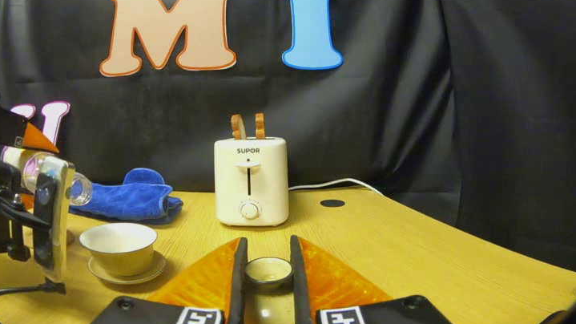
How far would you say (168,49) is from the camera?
0.551 metres

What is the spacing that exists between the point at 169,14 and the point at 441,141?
0.856m

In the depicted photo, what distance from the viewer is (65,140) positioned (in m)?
0.549

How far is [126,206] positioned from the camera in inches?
15.59

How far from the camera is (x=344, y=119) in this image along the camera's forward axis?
64.6 centimetres

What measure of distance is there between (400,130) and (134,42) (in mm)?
776

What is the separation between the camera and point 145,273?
225mm

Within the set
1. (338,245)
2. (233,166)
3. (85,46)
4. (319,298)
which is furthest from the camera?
(85,46)

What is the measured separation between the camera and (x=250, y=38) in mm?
591

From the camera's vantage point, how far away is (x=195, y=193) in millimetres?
660

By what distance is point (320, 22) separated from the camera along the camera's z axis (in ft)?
1.980

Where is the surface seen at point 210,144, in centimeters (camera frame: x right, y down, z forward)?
(-20.4, -4.8, 65.0)

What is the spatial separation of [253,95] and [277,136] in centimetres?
13.6

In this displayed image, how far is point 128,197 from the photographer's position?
43.3 cm

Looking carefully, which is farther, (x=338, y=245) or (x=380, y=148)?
(x=380, y=148)

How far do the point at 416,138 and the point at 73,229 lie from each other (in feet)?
2.678

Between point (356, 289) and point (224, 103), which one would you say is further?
point (224, 103)

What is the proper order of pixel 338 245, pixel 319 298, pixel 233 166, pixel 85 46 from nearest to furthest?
pixel 319 298 < pixel 338 245 < pixel 233 166 < pixel 85 46

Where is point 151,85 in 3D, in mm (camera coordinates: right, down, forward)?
(-357, -218, 573)

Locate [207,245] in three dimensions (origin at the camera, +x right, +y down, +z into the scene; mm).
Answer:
(-117, 147, 357)

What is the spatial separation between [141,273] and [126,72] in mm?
580

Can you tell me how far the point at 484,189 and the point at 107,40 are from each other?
1114mm
